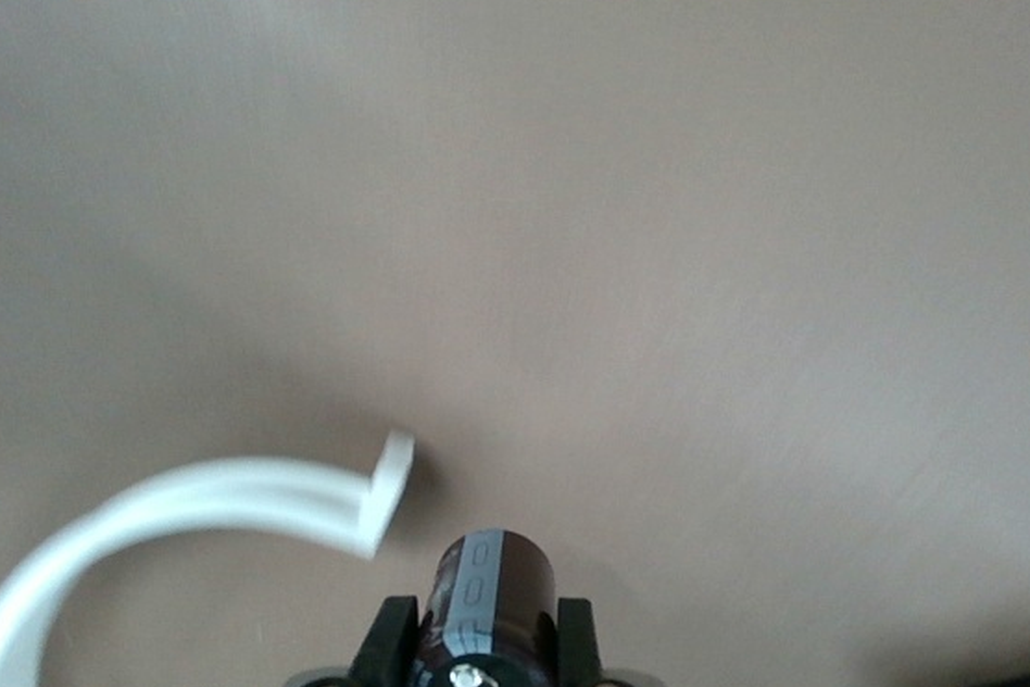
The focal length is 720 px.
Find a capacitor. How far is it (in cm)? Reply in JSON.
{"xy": [488, 637], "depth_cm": 13.1}
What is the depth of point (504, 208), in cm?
20.2
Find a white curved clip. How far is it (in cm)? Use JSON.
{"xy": [136, 515], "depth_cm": 18.7}
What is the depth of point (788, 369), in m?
0.215
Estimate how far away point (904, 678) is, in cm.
23.6
